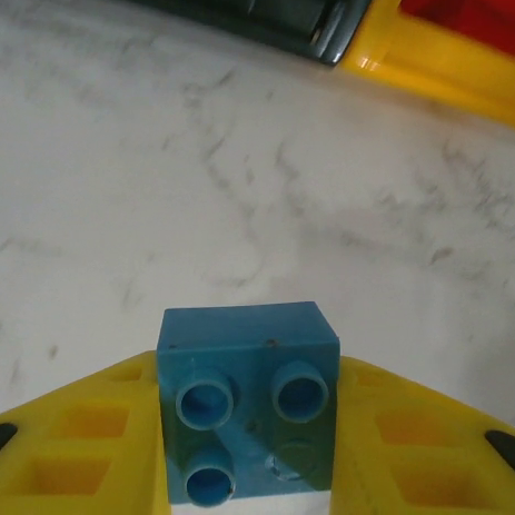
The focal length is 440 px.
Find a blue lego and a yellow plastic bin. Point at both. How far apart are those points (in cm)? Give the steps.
Blue lego: at (248, 373), depth ≈ 7.5 cm
Yellow plastic bin: at (404, 50), depth ≈ 19.2 cm
Difference in the image plane ≈ 12.9 cm
Depth difference = 19.2 - 7.5 = 11.7 cm
Total distance = √(difference in the image plane² + depth difference²) = √(12.9² + 11.7²) = 17.4 cm
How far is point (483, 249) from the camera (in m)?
0.249
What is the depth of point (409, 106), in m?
0.241
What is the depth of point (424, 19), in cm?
22.0
